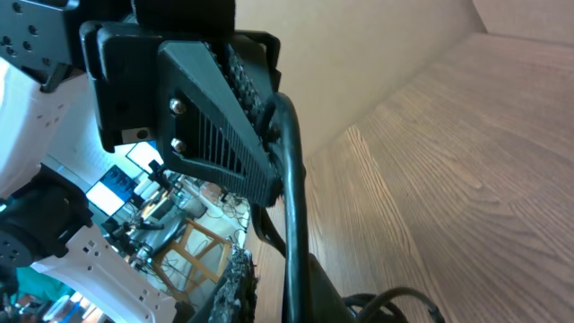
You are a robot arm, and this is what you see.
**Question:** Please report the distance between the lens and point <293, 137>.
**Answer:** 3.9 inches.

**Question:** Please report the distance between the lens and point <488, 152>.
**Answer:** 17.8 inches.

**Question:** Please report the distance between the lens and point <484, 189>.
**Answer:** 16.1 inches.

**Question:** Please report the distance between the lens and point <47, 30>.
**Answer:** 7.4 inches.

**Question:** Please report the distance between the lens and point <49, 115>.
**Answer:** 10.2 inches.

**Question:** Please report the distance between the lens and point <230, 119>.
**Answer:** 4.4 inches.

